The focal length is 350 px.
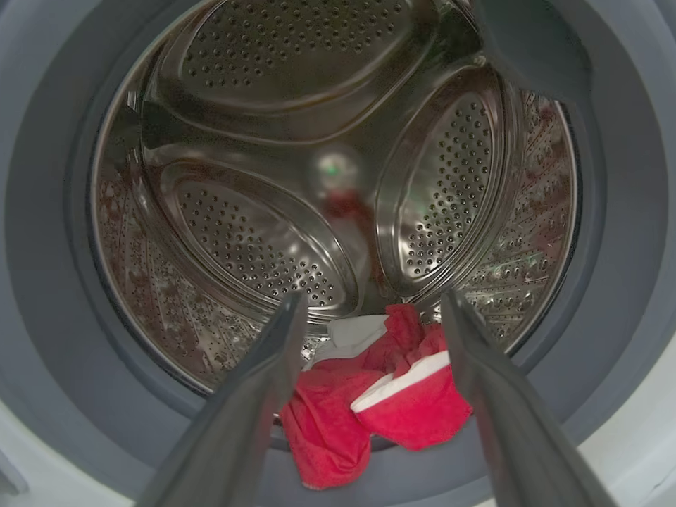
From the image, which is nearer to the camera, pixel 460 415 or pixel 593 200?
pixel 593 200

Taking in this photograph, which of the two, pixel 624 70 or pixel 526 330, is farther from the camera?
pixel 526 330

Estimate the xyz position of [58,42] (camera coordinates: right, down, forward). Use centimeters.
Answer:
(-8.7, -6.6, 10.8)

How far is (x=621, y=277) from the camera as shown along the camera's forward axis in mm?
164

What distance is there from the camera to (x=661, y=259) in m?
0.141

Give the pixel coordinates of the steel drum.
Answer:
(260, 233)

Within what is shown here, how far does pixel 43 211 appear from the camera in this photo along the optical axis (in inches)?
5.96

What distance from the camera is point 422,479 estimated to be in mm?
220

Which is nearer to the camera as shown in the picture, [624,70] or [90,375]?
[624,70]

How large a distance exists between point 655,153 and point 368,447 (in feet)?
0.777

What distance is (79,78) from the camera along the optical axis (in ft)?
0.438

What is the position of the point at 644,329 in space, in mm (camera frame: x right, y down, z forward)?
(155, 39, 157)

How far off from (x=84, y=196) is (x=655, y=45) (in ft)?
0.837

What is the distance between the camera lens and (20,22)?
0.309 feet

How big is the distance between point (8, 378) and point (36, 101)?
0.113 metres

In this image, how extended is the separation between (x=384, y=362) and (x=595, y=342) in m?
0.149

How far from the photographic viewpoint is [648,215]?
141 millimetres

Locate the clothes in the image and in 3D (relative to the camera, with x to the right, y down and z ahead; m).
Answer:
[409, 415], at (0.051, 0.116, 0.243)

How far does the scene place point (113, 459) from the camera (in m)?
0.178
